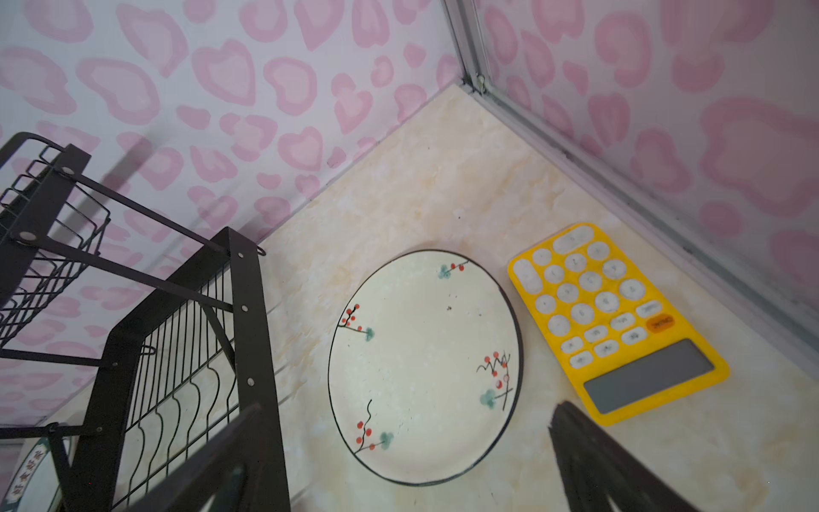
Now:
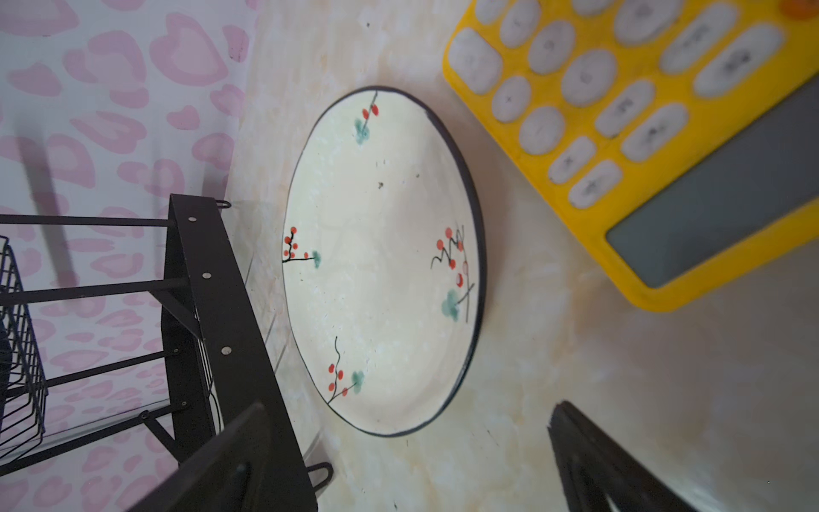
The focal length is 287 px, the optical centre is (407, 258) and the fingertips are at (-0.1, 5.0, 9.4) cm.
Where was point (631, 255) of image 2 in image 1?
[594, 396]
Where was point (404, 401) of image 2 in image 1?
[432, 460]
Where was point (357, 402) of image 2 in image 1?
[384, 457]
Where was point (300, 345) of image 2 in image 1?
[334, 399]
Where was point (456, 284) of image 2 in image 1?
[496, 386]
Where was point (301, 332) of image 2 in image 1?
[336, 388]
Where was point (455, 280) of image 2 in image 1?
[495, 384]
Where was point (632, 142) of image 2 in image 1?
[598, 348]
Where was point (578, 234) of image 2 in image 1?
[572, 379]
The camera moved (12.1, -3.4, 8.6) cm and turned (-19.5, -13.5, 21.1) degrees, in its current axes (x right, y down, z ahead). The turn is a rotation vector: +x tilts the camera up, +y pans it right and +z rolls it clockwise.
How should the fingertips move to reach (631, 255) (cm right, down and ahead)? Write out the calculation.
Match in image 1: (594, 396)
Lens distortion: small
Corrected for the turn = (594, 396) rotated by (19.5, 13.5, -21.1) degrees = (719, 210)
Disparity in x = 719 - 631 = 88 px
Pixels from centre = 719 - 407 = 312 px
Depth = (focal length × move right - pixels from centre × move ahead) / disparity = (287 × 12.1 - 312 × 8.6) / 88 = (3472.7 - 2683.2) / 88 = 789.5 / 88 = 9.0 cm
Right of the camera = (x - centre x) × depth / focal length = (631 - 407) × 9.0 / 287 = 7.0 cm
Down from the camera = (y - centre y) × depth / focal length = (255 - 258) × 9.0 / 287 = -0.1 cm
From the fingertips = (right, down, depth) - fingertips = (7.0, -0.1, 9.0) - (-0.1, 5.0, 9.4) = (7.1, -5.1, -0.4) cm
Is that point where the fingertips would close? no
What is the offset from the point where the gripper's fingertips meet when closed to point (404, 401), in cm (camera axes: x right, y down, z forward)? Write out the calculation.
Match in image 1: (432, 460)
Lens distortion: small
Corrected for the turn = (432, 460) rotated by (19.5, 13.5, -21.1) degrees = (543, 317)
Disparity in x = 543 - 404 = 139 px
Pixels from centre = 543 - 407 = 136 px
Depth = (focal length × move right - pixels from centre × move ahead) / disparity = (287 × 12.1 - 136 × 8.6) / 139 = (3472.7 - 1169.6) / 139 = 2303.1 / 139 = 16.6 cm
Right of the camera ≈ -0.2 cm
Down from the camera ≈ 7.7 cm
From the fingertips = (right, down, depth) - fingertips = (-0.2, 7.7, 16.6) - (-0.1, 5.0, 9.4) = (-0.1, 2.7, 7.2) cm
Is that point where the fingertips would close? no
